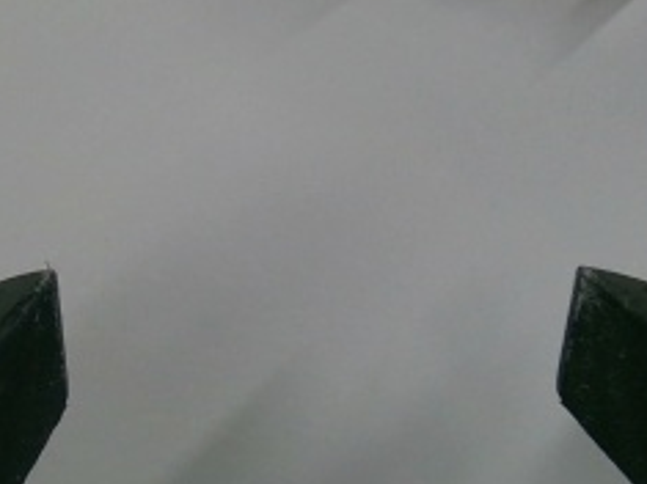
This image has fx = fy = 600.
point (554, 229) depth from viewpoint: 15.6 centimetres
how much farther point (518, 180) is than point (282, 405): 3.3 centimetres
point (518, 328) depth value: 14.1 centimetres
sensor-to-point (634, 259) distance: 14.9 centimetres
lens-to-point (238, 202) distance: 17.2 centimetres
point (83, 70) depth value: 22.0 centimetres
